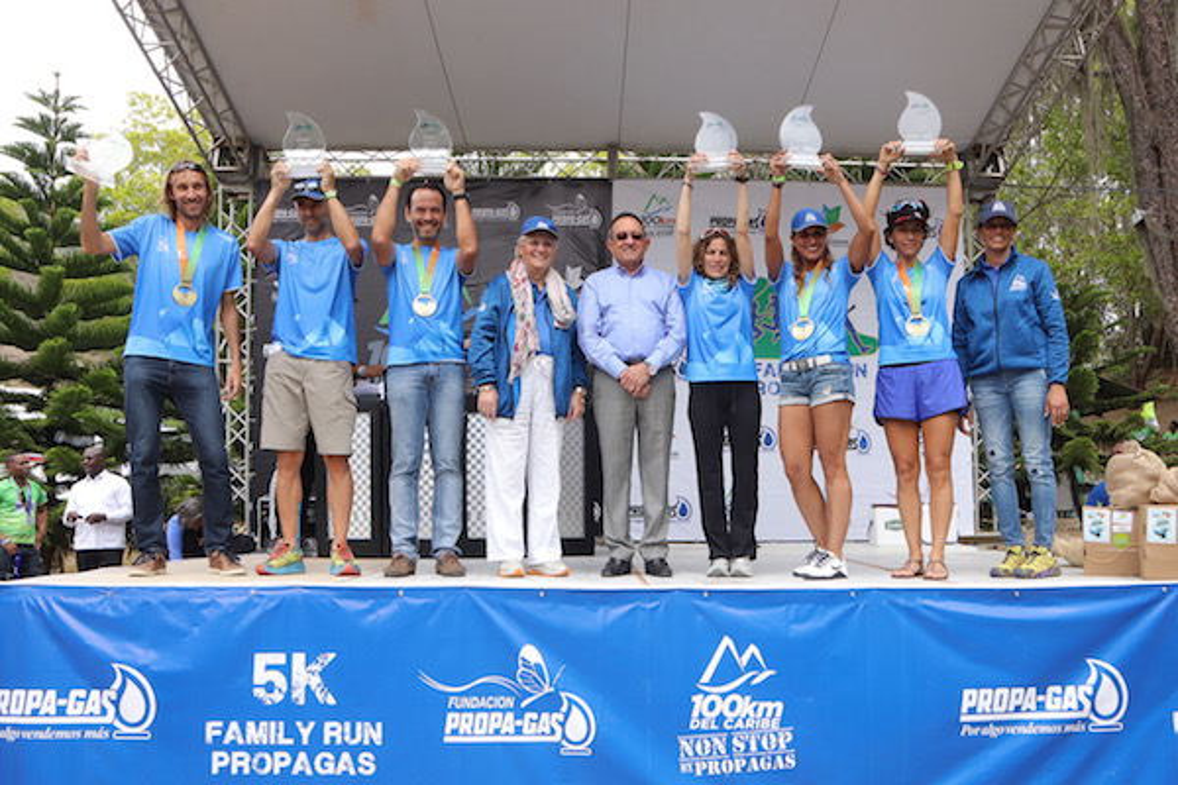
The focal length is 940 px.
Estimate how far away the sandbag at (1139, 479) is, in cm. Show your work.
Edges: (1145, 448), (1113, 508)
Physical size ≈ 26.0 cm
Size in the image = √((1145 - 1113)² + (508 - 448)²) = 68 px
Depth = focal length · physical size / size in the image = 940 · 26.0 / 68 = 359.4 cm
